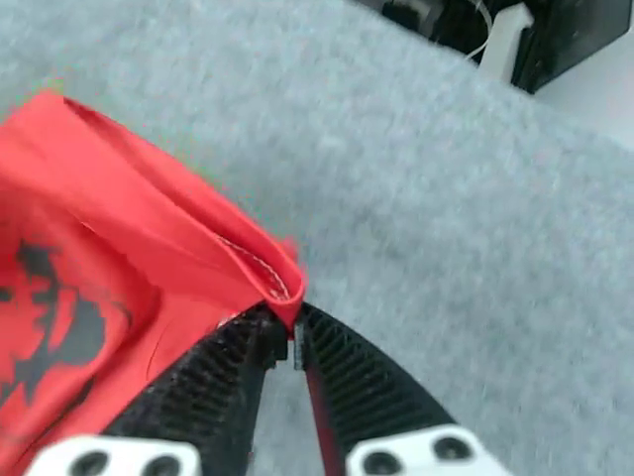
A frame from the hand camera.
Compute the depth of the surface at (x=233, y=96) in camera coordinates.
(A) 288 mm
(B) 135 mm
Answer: A
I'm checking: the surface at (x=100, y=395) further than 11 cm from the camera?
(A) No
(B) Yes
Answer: B
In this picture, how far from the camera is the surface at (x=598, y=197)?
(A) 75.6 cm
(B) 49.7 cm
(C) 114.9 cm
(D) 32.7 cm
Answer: D
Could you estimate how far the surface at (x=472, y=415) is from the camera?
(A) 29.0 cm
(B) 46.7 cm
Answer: A
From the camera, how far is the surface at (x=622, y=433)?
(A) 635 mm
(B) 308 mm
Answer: B
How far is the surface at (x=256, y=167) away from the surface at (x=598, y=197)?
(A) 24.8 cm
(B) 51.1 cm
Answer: A
